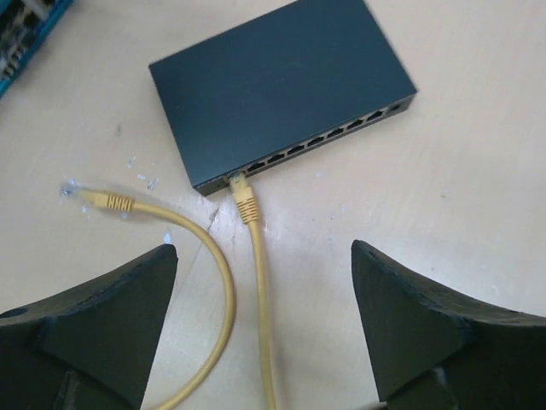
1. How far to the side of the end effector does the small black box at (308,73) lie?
For the small black box: 0.028 m right.
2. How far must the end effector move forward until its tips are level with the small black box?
About 0.131 m along the axis.
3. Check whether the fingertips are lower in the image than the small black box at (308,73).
Yes.
